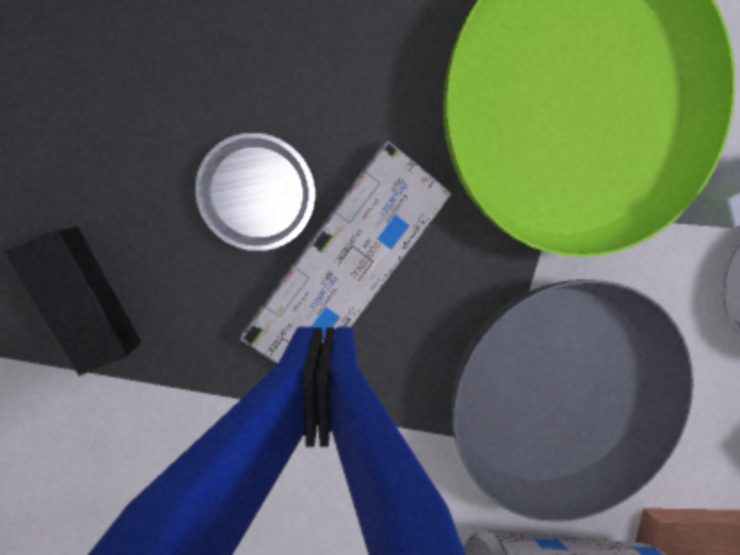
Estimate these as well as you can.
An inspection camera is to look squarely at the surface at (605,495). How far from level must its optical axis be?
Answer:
13 deg.
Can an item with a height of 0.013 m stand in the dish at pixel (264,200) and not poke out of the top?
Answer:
Nope.
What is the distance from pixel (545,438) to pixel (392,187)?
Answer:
0.171 m.
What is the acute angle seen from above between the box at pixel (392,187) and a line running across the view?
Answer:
52 deg.
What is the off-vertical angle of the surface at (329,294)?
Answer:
90 deg.
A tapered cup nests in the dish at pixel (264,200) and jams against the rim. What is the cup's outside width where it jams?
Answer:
0.050 m.
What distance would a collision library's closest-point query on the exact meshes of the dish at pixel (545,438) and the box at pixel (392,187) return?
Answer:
0.054 m.
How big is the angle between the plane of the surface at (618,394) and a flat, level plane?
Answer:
0 deg.
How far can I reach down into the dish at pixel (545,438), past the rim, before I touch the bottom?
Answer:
0.024 m.
